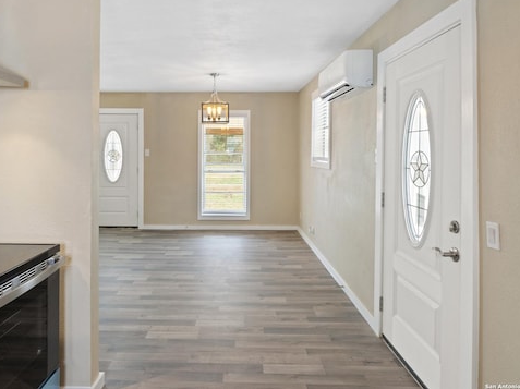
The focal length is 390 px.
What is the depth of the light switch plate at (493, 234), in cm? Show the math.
Edges: (492, 221), (493, 249)
Real size ≈ 11.9 cm
Size in pixels = sqrt((493 - 492)^2 + (249 - 221)^2) = 28 px
Depth = focal length * real size / size in pixels = 390 * 11.9 / 28 = 165.8 cm
